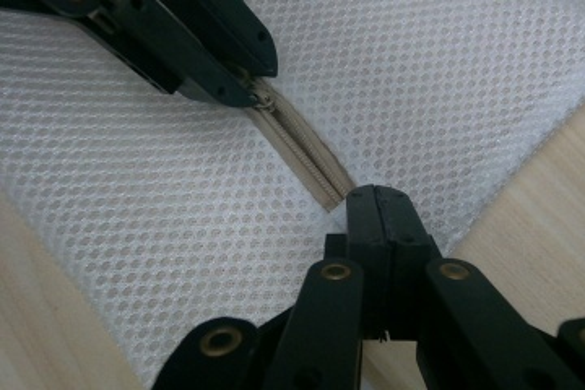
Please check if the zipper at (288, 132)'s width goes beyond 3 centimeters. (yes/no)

no

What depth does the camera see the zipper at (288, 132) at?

about 12.1 centimeters

